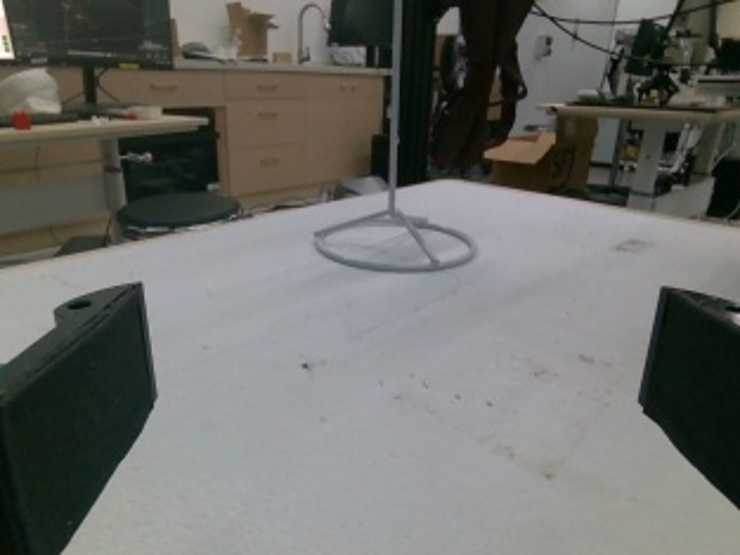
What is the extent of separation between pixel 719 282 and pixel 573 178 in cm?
226.4

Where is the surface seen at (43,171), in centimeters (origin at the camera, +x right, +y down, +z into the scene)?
(-135.4, -44.2, 205.2)

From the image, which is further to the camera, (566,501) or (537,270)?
(537,270)

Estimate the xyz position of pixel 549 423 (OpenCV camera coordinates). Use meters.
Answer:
(0.076, 0.062, 0.221)

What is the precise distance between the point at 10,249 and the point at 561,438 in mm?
2420

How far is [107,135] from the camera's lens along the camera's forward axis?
1.39 meters

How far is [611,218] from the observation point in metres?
0.56

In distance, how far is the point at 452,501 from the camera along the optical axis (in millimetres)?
178

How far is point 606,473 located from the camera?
19.5 centimetres

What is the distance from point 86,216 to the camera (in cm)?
185.5

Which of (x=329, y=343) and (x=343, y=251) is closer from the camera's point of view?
(x=329, y=343)

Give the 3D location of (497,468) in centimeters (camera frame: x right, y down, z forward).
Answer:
(4.8, 7.2, 19.4)

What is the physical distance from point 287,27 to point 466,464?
3.58 meters

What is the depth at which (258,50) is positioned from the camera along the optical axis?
123.74 inches

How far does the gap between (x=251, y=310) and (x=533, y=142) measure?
91.75 inches

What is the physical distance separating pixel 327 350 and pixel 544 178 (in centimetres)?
232.4

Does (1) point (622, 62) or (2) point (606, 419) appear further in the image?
(1) point (622, 62)

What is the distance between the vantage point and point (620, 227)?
52.8cm

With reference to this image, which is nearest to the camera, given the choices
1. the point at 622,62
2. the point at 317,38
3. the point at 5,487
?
the point at 5,487

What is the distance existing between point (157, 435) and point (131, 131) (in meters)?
1.49

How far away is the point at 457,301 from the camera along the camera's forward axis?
1.115 ft

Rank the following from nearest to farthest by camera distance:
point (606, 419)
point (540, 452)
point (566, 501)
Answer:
point (566, 501) < point (540, 452) < point (606, 419)

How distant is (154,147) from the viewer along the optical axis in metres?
2.55
